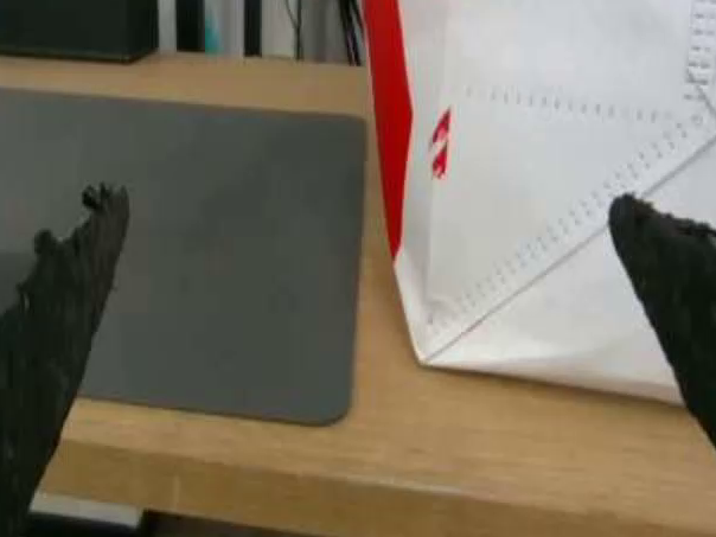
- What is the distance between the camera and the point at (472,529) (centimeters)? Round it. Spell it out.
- twenty-five centimetres
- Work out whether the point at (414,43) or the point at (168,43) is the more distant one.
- the point at (168,43)
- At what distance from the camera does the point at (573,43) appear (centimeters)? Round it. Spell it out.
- twenty-three centimetres
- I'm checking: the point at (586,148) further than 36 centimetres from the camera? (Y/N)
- N
